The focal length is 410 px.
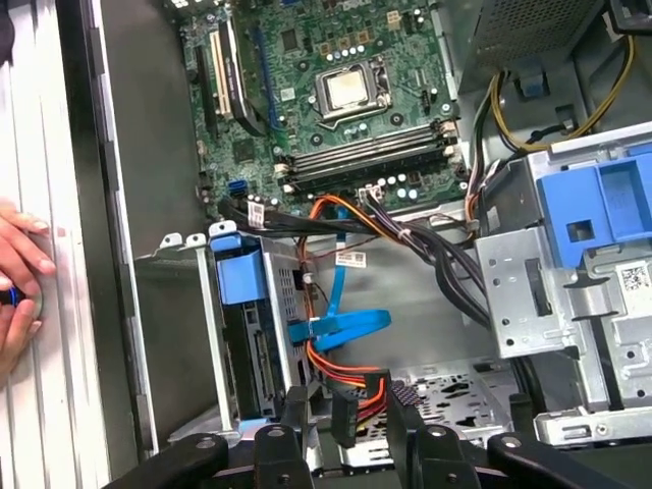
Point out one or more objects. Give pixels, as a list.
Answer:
- flat blue data cable (340, 325)

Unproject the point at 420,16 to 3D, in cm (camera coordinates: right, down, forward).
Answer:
(9.0, -21.8, 37.3)

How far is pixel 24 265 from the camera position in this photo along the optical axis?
433 mm

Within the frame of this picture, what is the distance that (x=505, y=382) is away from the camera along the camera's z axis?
11.57 inches

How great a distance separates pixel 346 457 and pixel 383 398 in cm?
3.6

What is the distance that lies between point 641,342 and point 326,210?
236 millimetres

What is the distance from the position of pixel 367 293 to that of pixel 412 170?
12.1cm

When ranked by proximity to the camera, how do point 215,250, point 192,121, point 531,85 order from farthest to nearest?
point 192,121 → point 531,85 → point 215,250

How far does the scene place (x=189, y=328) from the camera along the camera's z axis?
1.098ft

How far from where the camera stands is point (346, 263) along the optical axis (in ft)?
1.07

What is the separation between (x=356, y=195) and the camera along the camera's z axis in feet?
1.19

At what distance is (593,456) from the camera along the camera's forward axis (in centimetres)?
18.2

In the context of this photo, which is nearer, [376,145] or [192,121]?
[376,145]

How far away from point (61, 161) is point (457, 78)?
440 millimetres

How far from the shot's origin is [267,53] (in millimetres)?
402

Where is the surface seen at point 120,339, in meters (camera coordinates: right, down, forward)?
(-0.117, 0.052, 0.231)

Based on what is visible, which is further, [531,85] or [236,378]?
[531,85]

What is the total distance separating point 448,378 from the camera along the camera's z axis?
347 mm
